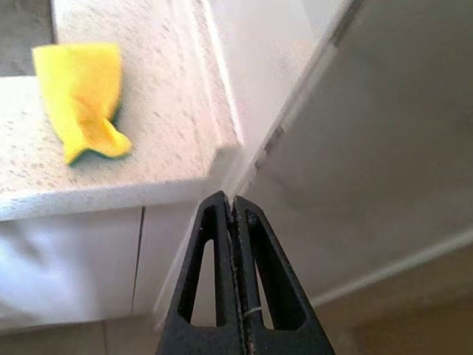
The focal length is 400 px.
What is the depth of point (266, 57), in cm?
22.1
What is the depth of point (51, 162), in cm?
25.9
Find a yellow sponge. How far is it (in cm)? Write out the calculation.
Pixel: (79, 67)
Endpoints: (45, 106), (119, 95)
Apparent span = sqrt((119 - 45)^2 + (106 - 95)^2) = 75 px
Real span ≈ 4.9 cm
Depth = focal length * real span / apparent span = 400 * 4.9 / 75 = 26.1 cm
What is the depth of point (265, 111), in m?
0.231
